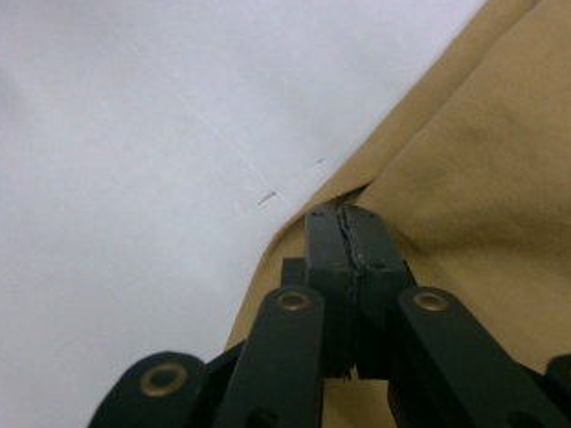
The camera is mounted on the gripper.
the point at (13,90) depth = 13.7 cm
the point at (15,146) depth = 13.3 cm
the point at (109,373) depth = 11.5 cm
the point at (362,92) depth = 12.2 cm
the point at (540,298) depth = 8.8 cm
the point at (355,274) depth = 7.6 cm
